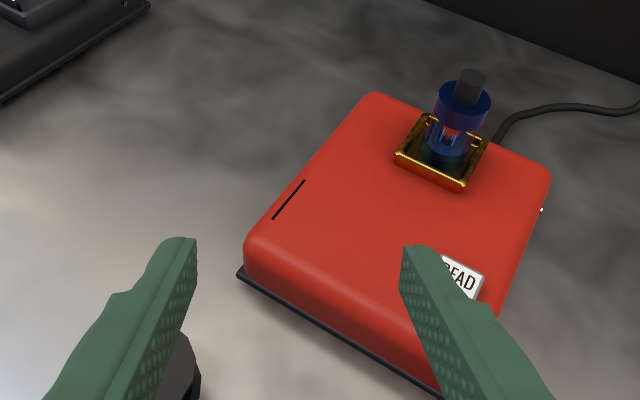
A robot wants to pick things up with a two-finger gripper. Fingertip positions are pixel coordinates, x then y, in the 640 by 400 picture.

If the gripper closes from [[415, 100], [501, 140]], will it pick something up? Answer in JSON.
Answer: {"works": true}

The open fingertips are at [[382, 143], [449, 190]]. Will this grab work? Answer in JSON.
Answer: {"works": false, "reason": "misses"}

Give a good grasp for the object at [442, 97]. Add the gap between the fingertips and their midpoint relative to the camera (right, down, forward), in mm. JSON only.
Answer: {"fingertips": [[407, 110], [498, 144]], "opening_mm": 47, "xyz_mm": [66, -36, 251]}

